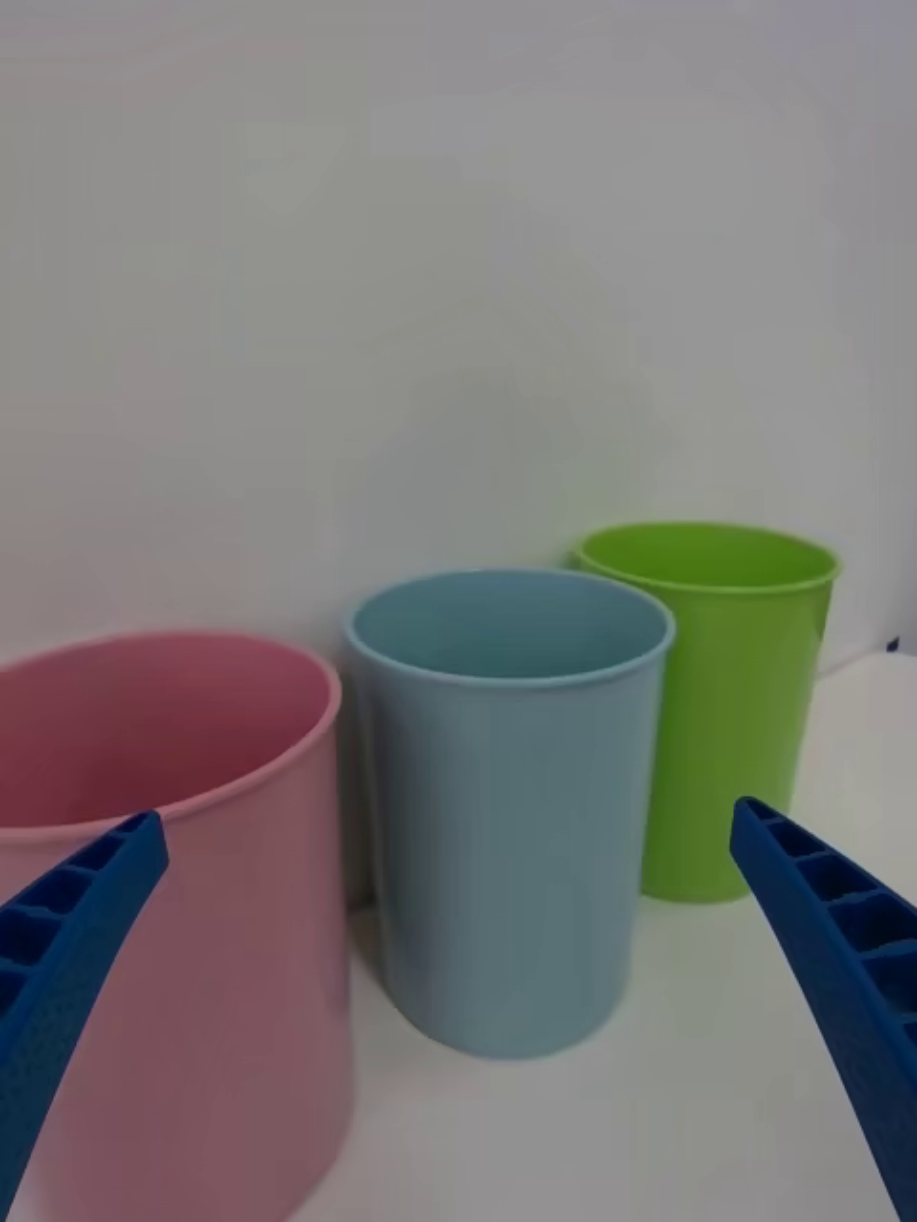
Answer: to be horizontally centred in the photo, the pink bin seen at <172, 898> moves right.
The horizontal direction the pink bin seen at <172, 898> must move in the image to reach the light blue bin seen at <505, 802> is right.
For the lime green bin seen at <717, 697> to get to the light blue bin seen at <505, 802>, it must be dragged across the image to the left.
With the pink bin seen at <172, 898> as reference, camera depth of the lime green bin seen at <717, 697>: farther.
